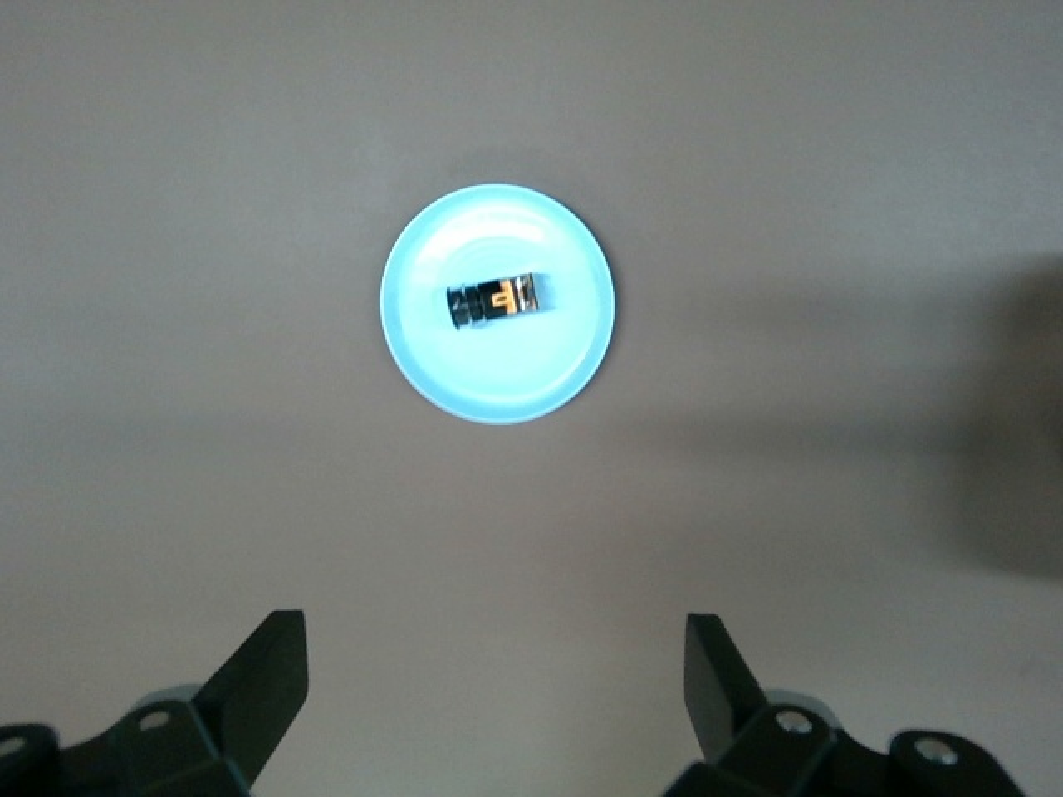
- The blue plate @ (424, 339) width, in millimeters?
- 184 mm
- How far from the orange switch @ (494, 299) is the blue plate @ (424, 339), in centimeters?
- 7.7 cm
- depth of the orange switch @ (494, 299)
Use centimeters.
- 48.1 cm
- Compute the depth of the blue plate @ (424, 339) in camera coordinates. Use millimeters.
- 522 mm
